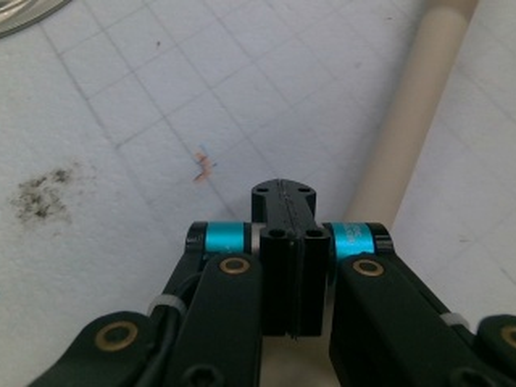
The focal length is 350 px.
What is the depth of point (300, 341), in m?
0.085
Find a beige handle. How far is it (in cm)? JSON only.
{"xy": [376, 202], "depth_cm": 9.8}
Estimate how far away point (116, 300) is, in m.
0.108
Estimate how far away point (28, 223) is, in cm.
11.6
